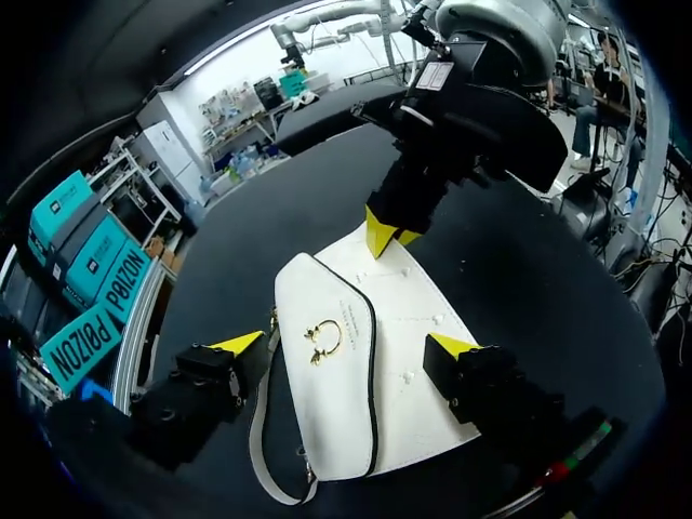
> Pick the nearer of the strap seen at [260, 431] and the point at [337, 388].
the point at [337, 388]
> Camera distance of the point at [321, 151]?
58.0 centimetres
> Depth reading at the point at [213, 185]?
364.9 centimetres
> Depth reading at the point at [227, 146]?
395.4 centimetres
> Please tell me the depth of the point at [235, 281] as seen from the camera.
34.2 centimetres
